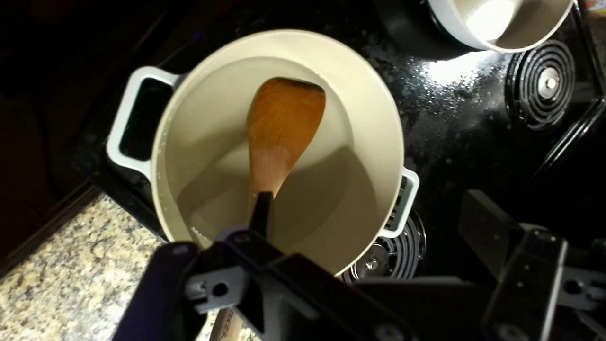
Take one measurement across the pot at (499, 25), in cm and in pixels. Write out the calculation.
Real size ≈ 16.4 cm
Opposite edges: (441, 26), (559, 26)
Apparent size = 559 − 441 = 118 px
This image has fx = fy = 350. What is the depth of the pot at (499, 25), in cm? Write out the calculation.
Distance = focal length × real size ÷ apparent size = 350 × 16.4 ÷ 118 = 48.6 cm
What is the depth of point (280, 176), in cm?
37.6
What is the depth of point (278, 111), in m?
0.393
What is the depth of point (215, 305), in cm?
11.4
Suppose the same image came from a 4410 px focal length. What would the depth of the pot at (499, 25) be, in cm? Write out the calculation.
Distance = focal length × real size ÷ apparent size = 4410 × 16.4 ÷ 118 = 612.9 cm
